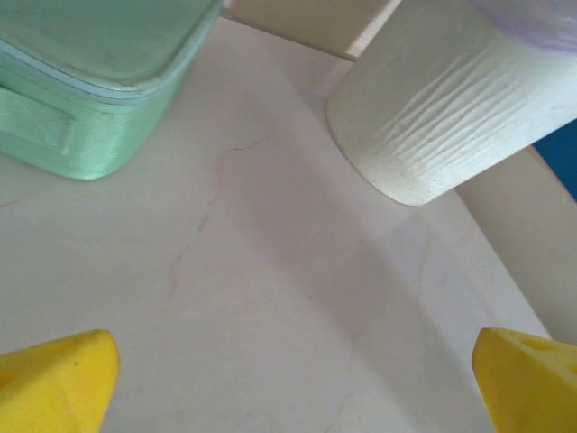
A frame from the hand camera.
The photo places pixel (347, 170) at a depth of 45 cm.
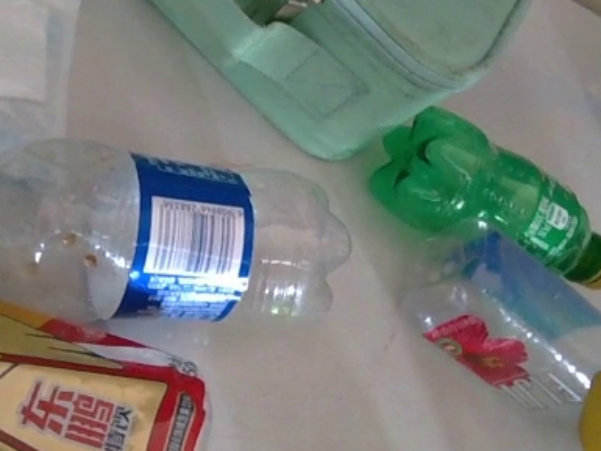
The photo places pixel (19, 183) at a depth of 18 cm.
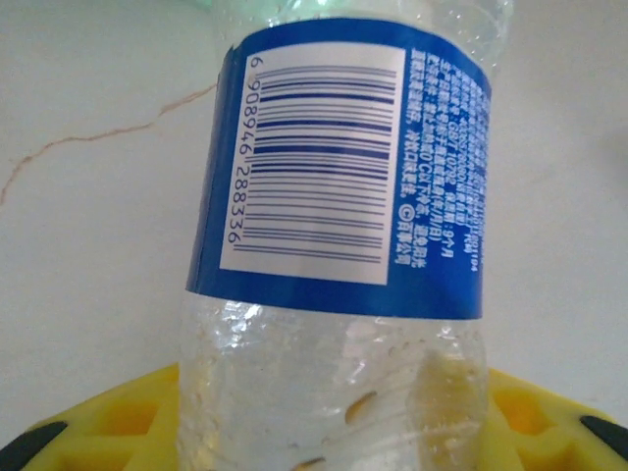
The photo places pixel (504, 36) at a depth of 19 cm.
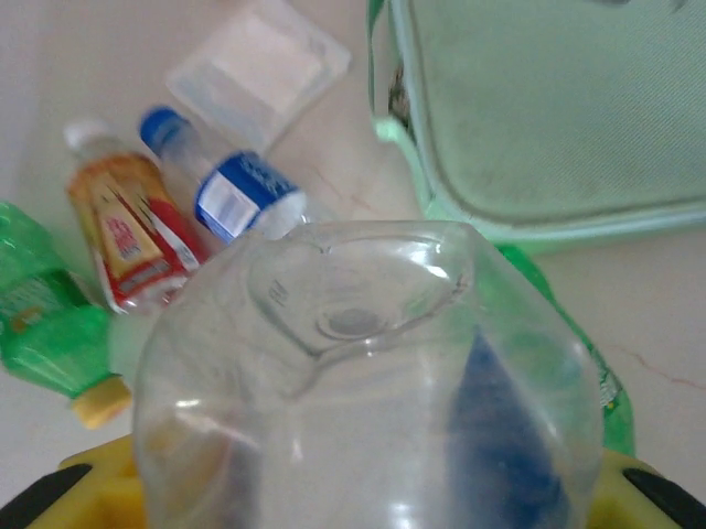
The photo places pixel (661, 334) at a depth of 27 cm.
